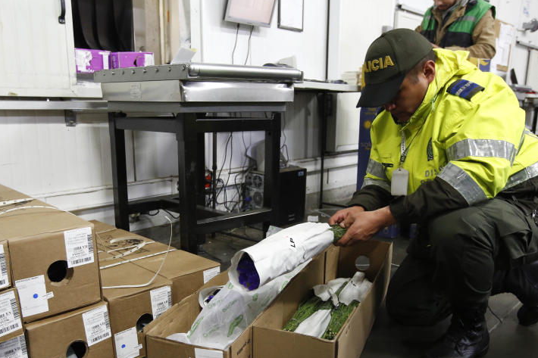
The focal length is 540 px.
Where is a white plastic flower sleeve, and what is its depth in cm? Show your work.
Location: (282, 252)
Edge pixels: (229, 278), (330, 228)
Apparent size = √((330 − 229)² + (278 − 228)²) = 113 px
True size ≈ 31.6 cm
Distance from the camera = focal length × true size ÷ apparent size = 540 × 31.6 ÷ 113 = 151.0 cm
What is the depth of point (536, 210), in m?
1.691
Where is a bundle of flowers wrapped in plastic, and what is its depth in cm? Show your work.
Location: (231, 312)
Edge pixels: (182, 341), (305, 264)
Apparent size = √((305 − 182)² + (341 − 264)²) = 145 px
True size ≈ 43.4 cm
Distance from the camera = focal length × true size ÷ apparent size = 540 × 43.4 ÷ 145 = 161.6 cm
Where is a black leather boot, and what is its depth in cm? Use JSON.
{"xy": [527, 289], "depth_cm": 191.1}
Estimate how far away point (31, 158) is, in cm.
245.7
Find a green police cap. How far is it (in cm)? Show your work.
Location: (390, 64)
Edge pixels: (360, 107), (414, 31)
Apparent size = √((414 − 360)² + (107 − 31)²) = 93 px
True size ≈ 27.7 cm
Distance from the camera = focal length × true size ÷ apparent size = 540 × 27.7 ÷ 93 = 160.8 cm
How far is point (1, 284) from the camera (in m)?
1.425
